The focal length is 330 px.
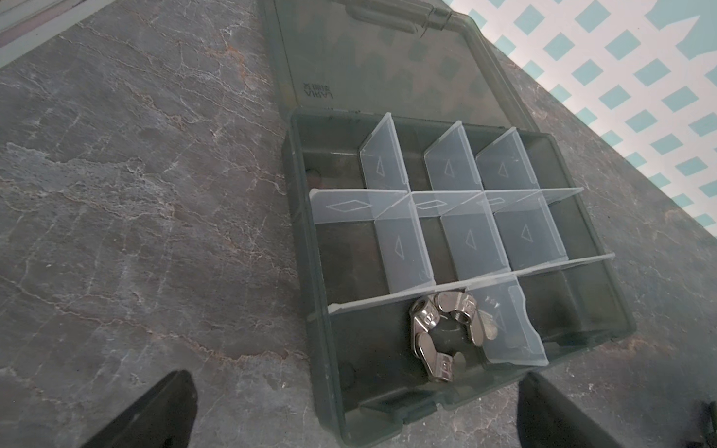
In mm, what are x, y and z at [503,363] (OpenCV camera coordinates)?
(112, 101, 261)

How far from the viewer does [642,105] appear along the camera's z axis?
0.505 meters

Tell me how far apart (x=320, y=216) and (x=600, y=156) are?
48.1cm

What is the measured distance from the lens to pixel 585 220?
0.334 meters

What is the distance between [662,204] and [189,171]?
679 millimetres

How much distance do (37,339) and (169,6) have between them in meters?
0.247

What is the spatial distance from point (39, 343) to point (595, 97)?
692mm

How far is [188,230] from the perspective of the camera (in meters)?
0.214

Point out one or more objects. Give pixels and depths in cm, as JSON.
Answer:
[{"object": "organizer box", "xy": [353, 424], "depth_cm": 19.0}, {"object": "silver wing nuts", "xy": [428, 347], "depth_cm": 24.1}]

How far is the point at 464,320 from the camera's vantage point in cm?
27.3

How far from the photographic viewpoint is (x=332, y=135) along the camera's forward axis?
260 millimetres

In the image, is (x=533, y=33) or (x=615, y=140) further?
(x=615, y=140)

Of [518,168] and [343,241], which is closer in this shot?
[343,241]

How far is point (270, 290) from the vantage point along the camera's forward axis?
8.83 inches

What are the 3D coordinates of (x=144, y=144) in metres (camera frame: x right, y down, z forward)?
(-0.148, -0.051, 0.219)

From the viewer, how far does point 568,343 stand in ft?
0.941

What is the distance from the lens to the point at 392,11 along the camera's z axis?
1.271 ft

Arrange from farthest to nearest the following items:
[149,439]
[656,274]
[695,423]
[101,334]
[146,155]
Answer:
[656,274] → [695,423] → [146,155] → [101,334] → [149,439]
